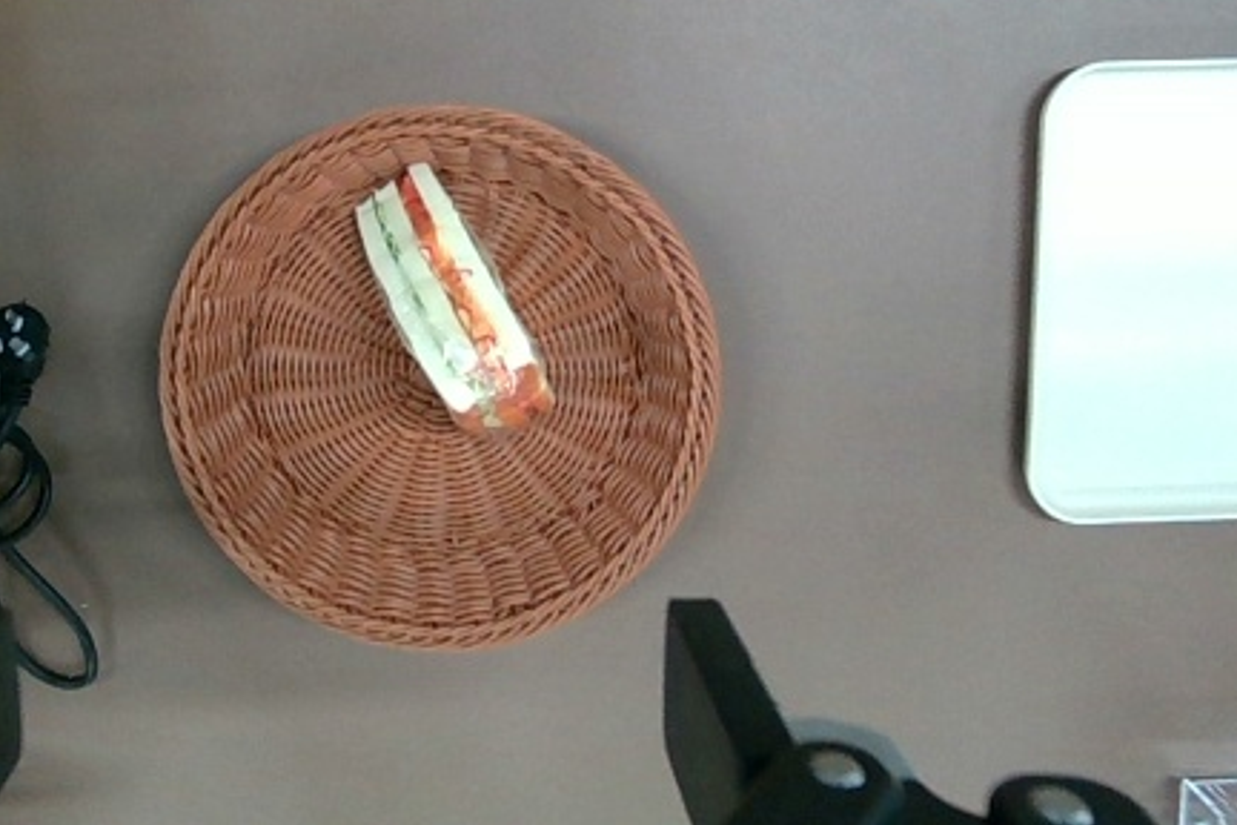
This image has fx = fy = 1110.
> Estimate the basket seen at (282,436)'s real width, not how big it looks in the image. Tell me briefly.
In reality, the basket seen at (282,436) is 293 mm wide.
> what is distance between the basket seen at (282,436) and the sandwich seen at (453,296)
Use a full sentence.
As the crow flies, the basket seen at (282,436) to the sandwich seen at (453,296) is 165 mm.
> Tell me the distance between the camera and the sandwich seen at (453,296). Use a full sentence.
The camera depth at the sandwich seen at (453,296) is 525 mm.
